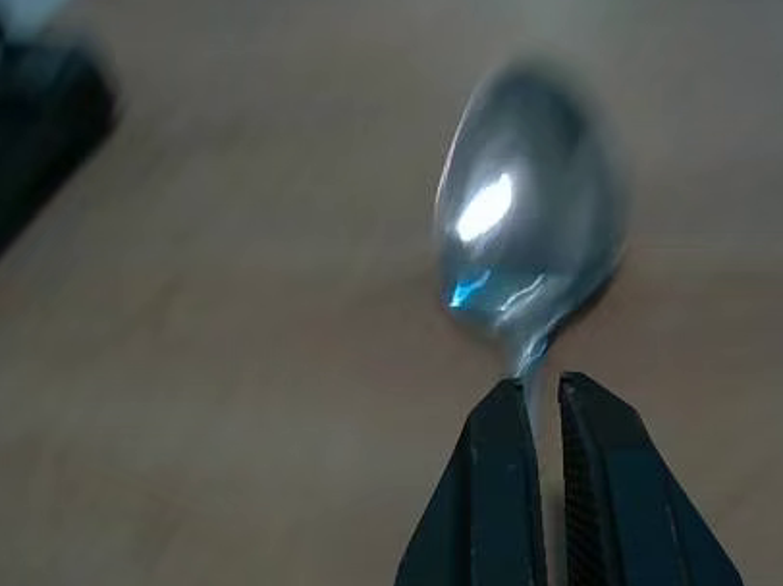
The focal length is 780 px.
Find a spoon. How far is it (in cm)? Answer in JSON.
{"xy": [529, 209], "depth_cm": 13.9}
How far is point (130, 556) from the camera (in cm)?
13.9
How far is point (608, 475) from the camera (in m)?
0.079
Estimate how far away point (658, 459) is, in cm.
8.3
